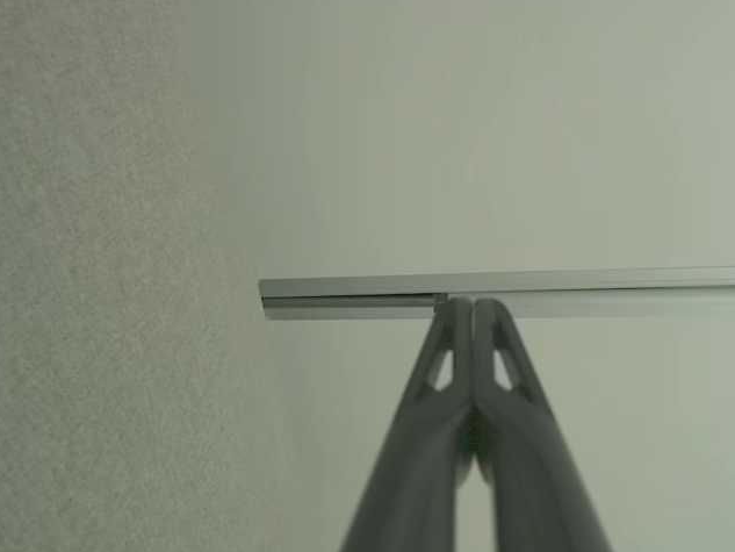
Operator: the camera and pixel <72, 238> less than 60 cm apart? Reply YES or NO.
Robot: YES.
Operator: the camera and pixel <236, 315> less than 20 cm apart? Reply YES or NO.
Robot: NO.
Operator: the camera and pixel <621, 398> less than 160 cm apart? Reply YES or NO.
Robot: YES.
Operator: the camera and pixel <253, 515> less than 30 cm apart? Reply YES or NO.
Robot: NO.
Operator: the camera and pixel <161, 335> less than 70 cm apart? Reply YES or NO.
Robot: YES.
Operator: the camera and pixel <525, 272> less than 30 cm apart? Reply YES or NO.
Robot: NO.
